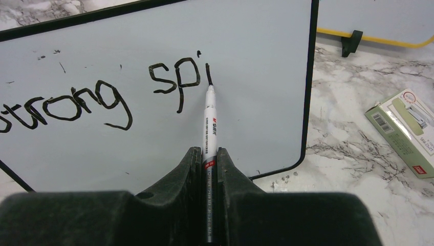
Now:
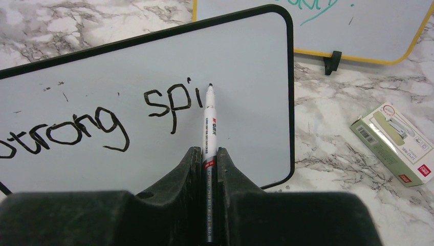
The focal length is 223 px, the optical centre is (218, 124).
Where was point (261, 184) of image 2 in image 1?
[269, 169]
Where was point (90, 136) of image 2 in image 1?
[90, 112]
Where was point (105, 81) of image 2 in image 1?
[106, 51]
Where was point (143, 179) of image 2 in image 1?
[146, 160]
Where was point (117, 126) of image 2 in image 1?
[119, 103]
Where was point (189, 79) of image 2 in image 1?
[199, 52]
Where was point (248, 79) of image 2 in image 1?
[264, 56]
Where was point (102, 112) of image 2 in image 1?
[102, 86]
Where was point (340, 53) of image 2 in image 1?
[360, 33]
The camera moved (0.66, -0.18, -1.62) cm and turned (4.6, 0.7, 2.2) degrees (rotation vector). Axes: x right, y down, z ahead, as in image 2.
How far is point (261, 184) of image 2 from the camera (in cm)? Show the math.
In image 1: (269, 169)
Lens distortion: small
Corrected for the turn = (269, 169) rotated by (-4.6, -0.7, -2.2) degrees = (269, 186)
Shift in x = 269 - 261 = 8 px, too small to triangulate
Depth by eye ≈ 28.5 cm
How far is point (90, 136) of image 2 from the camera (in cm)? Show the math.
In image 1: (90, 112)
Lens distortion: small
Corrected for the turn = (90, 112) rotated by (-4.6, -0.7, -2.2) degrees = (86, 135)
Shift in x = 86 - 90 = -4 px, too small to triangulate
Depth by eye ≈ 20.4 cm
